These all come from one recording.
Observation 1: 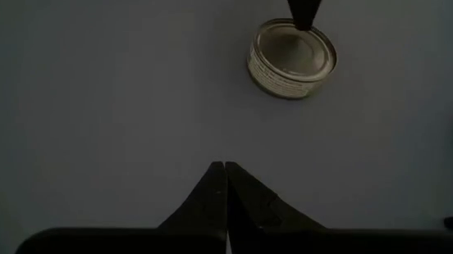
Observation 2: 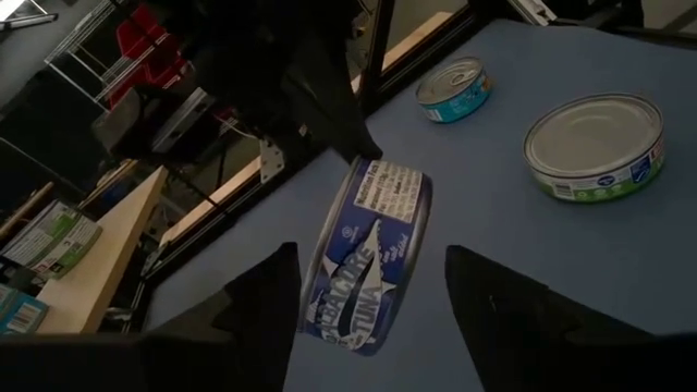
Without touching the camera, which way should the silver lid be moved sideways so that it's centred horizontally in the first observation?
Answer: left
